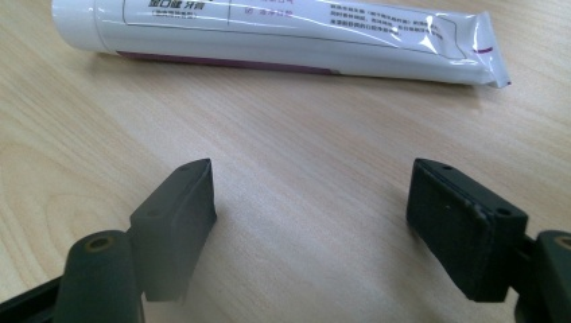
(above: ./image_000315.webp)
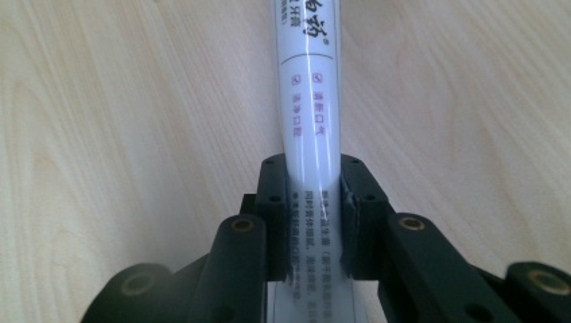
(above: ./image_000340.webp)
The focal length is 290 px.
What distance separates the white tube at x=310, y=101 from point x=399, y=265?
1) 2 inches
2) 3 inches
1
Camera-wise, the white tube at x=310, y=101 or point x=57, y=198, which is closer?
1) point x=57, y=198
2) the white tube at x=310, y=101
2
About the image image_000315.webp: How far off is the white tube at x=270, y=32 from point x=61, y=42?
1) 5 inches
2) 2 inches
1
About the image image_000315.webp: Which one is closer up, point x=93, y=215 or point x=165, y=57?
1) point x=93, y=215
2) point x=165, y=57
1
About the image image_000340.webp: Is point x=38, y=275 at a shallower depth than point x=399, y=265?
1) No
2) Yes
1
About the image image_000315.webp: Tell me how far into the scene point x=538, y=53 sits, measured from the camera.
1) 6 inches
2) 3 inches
1
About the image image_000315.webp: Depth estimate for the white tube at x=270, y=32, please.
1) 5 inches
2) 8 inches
1
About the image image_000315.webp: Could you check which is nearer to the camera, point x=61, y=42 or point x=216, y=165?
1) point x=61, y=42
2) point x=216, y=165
2
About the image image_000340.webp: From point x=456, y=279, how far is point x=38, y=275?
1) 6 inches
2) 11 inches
1
